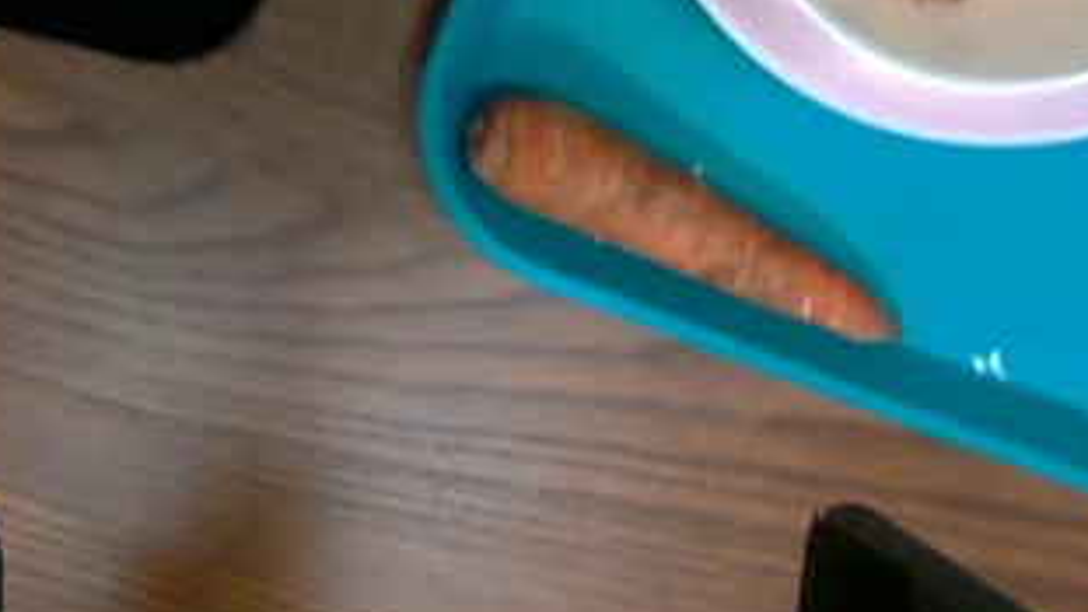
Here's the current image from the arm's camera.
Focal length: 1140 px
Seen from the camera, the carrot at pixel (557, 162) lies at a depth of 263 mm.
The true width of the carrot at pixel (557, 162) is 21 mm.
